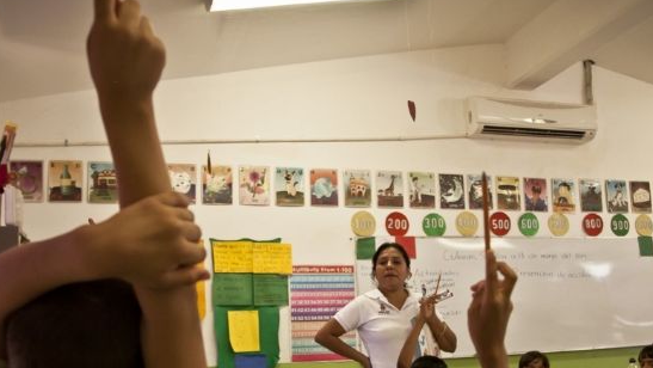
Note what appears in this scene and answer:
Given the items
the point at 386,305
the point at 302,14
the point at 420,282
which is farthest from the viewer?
the point at 420,282

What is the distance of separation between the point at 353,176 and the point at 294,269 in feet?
2.69

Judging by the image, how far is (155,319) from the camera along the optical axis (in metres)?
0.54

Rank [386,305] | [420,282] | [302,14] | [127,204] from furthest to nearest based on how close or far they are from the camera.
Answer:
[420,282]
[302,14]
[386,305]
[127,204]

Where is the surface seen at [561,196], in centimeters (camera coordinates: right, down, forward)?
(189, 10, 568)

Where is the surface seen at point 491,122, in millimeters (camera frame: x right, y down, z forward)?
(1263, -470, 5440)

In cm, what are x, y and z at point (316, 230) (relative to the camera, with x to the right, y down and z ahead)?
(-7, 33, 497)

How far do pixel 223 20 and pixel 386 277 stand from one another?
1.80m

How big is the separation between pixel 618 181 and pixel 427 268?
6.38 feet

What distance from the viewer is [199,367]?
572mm

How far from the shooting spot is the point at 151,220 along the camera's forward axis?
50 centimetres

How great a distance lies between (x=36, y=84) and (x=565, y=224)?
401cm

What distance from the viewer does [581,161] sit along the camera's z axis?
581 centimetres

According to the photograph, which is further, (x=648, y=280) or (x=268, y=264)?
(x=648, y=280)

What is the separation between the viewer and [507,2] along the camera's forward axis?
4.89 metres

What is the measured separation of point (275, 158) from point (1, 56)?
1890 mm

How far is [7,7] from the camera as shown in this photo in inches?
129

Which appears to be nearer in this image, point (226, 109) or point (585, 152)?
point (226, 109)

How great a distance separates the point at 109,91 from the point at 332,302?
444 cm

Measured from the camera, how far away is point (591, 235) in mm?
5664

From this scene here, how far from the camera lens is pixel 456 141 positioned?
5.46 m

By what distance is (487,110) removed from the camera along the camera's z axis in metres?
5.44

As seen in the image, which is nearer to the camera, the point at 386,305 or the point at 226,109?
the point at 386,305
